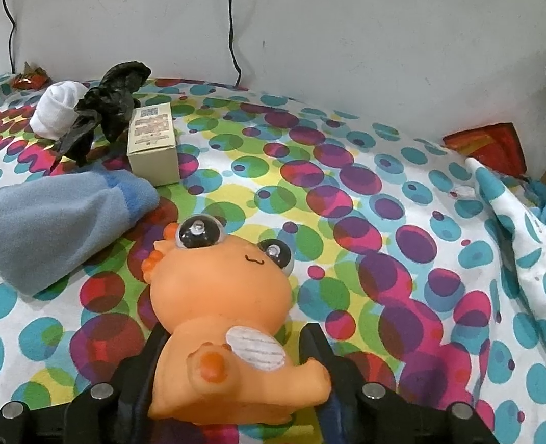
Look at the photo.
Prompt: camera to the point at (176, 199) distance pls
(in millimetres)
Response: That's 176 mm.

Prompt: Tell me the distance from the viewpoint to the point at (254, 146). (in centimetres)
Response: The point at (254, 146) sits about 21.9 cm away.

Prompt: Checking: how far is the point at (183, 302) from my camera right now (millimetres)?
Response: Approximately 91 mm.

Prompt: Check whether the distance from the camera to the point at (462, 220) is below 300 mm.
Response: Yes

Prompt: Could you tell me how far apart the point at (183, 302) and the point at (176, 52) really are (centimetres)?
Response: Around 28.1 cm, point to point.

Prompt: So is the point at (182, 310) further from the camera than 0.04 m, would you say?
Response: Yes

